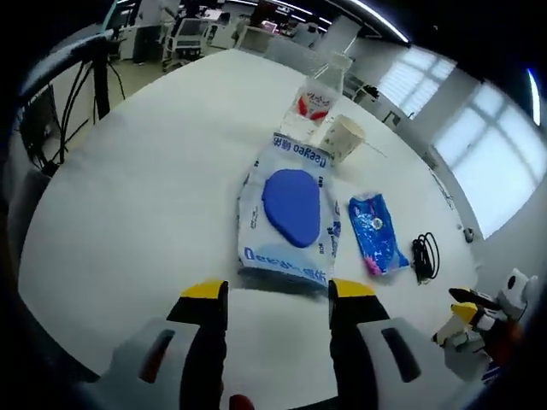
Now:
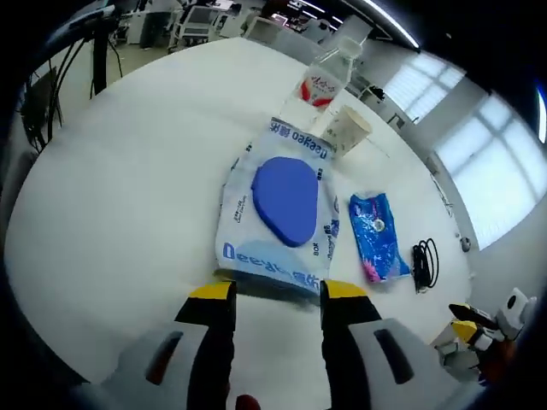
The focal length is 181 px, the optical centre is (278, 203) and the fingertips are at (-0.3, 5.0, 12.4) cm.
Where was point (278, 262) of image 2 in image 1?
[290, 260]
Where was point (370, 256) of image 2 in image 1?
[371, 252]
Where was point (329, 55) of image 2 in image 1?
[321, 72]
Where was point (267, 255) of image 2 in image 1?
[281, 255]
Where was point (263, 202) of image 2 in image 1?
[273, 211]
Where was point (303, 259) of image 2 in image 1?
[311, 257]
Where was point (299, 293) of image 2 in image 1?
[309, 286]
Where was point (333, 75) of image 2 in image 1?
[327, 89]
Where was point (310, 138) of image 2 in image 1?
[310, 149]
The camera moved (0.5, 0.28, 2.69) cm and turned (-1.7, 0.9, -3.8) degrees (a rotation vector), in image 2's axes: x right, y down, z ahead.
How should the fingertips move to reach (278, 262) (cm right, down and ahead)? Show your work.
Same point in image 1: (290, 260)
Lens distortion: small
Corrected for the turn = (290, 260) rotated by (1.7, -0.9, 3.8) degrees = (283, 255)
Disparity in y = 255 − 262 = -7 px, too small to triangulate
Estimated depth ≈ 13.5 cm
Right of the camera ≈ 0.0 cm
Down from the camera ≈ 4.6 cm
From the fingertips = (right, down, depth) − fingertips = (0.0, 4.6, 13.5) − (-0.3, 5.0, 12.4) = (0.3, -0.4, 1.1) cm
Is that point where the fingertips would close? maybe
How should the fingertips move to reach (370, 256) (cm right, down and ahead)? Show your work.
Same point in image 1: (371, 252)
Lens distortion: too large to triangulate
Estimated depth ≈ 20.8 cm
Right of the camera ≈ 12.1 cm
Down from the camera ≈ 7.0 cm
From the fingertips = (right, down, depth) − fingertips = (12.1, 7.0, 20.8) − (-0.3, 5.0, 12.4) = (12.4, 2.0, 8.4) cm
Is that point where the fingertips would close? no
